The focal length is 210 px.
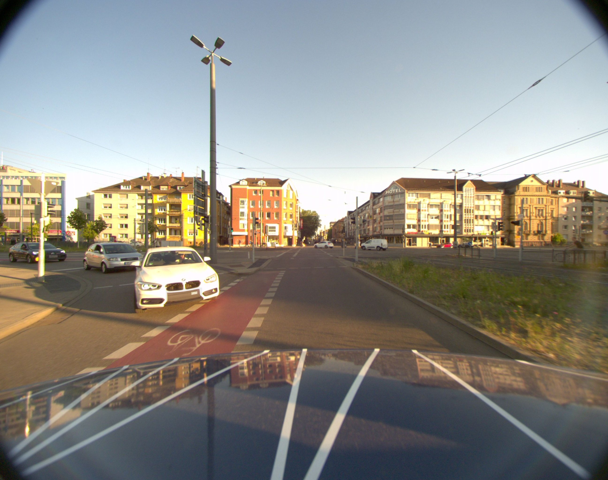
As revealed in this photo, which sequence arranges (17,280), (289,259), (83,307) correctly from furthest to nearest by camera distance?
(289,259) > (17,280) > (83,307)

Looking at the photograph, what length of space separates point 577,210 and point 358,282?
10213 centimetres

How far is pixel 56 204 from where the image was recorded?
58.3 meters

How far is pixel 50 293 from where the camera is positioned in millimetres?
7222

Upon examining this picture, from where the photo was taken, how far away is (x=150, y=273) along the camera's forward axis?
5303 millimetres

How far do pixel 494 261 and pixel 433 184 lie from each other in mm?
58405

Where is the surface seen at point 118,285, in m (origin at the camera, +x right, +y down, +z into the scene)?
(-7.34, 1.70, 8.41)

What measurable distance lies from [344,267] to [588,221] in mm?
102735

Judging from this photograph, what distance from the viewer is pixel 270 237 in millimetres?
70029

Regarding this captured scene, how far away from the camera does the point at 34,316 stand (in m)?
4.99

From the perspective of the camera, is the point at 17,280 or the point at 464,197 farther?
the point at 464,197

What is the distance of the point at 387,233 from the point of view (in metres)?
65.3

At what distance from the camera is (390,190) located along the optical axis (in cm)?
6499

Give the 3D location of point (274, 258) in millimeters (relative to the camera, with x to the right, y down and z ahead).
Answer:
(-2683, 1408, 18388)

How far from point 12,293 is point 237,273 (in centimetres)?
740

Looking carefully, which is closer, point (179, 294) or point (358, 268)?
point (179, 294)

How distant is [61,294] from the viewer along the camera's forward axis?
23.5 ft

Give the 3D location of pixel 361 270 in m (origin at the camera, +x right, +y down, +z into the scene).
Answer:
(2.80, 1.38, 10.58)

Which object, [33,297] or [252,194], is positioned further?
[252,194]

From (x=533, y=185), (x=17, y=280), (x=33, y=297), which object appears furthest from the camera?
(x=533, y=185)

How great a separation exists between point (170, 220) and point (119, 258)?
5714 centimetres

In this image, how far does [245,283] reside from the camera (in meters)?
8.38

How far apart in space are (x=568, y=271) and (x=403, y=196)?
192 feet
